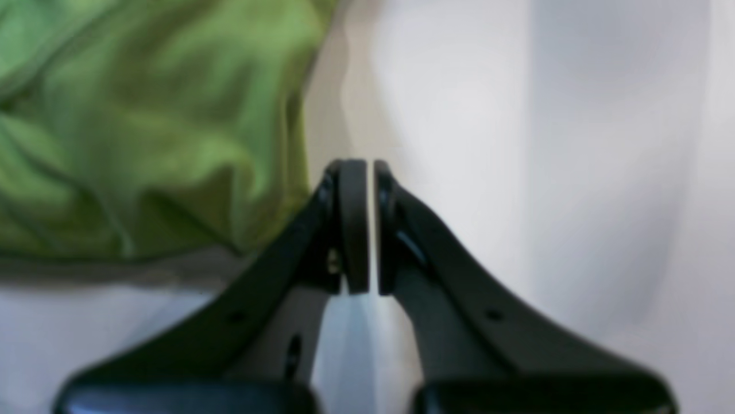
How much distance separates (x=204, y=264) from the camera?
0.131 metres

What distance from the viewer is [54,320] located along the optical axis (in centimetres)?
12.5

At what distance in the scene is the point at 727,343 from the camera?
0.442 feet

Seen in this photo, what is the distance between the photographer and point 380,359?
128 millimetres

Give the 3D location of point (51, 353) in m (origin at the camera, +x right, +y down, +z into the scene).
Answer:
(-0.125, 0.058, 0.122)

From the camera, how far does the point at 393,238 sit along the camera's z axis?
0.090 m

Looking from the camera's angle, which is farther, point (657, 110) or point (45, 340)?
point (657, 110)

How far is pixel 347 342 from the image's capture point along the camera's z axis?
0.129 meters

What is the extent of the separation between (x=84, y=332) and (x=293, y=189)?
10.2 cm

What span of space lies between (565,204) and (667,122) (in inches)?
2.94

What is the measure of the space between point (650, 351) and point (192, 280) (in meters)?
0.196

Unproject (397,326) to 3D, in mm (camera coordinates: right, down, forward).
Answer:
(12, 50, 131)

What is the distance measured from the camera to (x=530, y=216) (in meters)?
0.144

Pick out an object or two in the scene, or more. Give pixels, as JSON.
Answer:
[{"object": "T-shirt", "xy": [144, 126]}]

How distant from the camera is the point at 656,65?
16.6 cm

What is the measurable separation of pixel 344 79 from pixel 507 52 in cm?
8.6

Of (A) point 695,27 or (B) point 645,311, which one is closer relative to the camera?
(B) point 645,311
